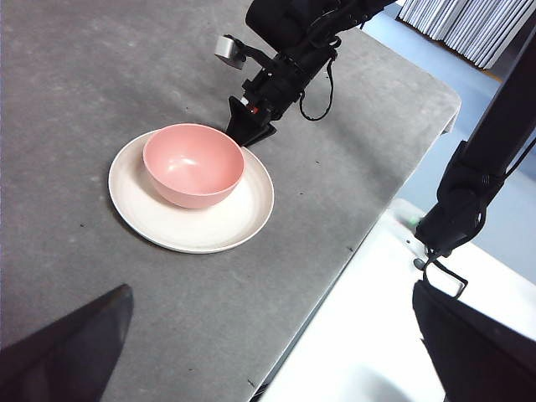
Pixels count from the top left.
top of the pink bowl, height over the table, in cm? 5.1
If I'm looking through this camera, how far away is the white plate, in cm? 46.6
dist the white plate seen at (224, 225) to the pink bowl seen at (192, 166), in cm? 10.3
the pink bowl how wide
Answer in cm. 12.0
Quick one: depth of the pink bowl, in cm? 51.1
